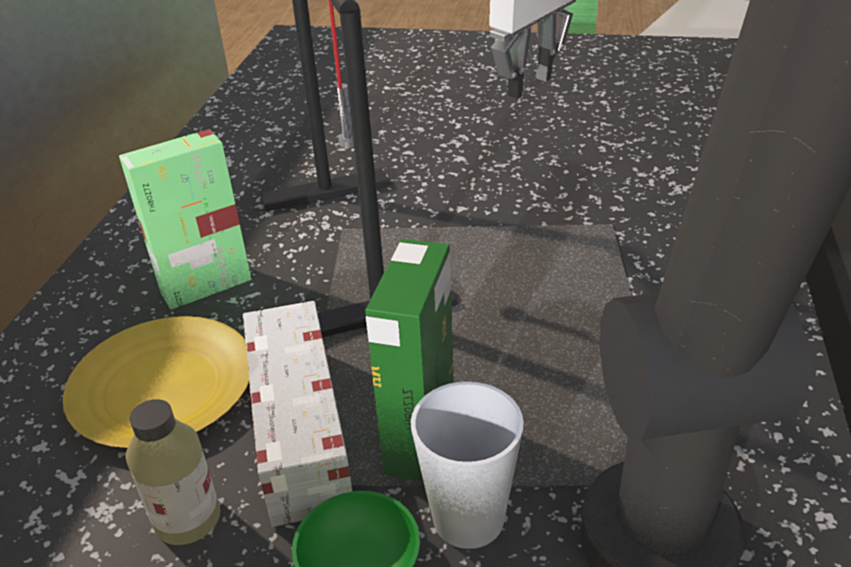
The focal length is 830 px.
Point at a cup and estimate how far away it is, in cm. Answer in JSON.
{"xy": [467, 437], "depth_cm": 64.5}
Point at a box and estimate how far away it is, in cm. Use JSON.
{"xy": [409, 345], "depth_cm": 59.2}
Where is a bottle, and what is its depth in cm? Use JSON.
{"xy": [171, 474], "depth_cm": 60.1}
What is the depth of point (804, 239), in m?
0.39
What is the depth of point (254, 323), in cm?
75.1
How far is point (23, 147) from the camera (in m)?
1.05
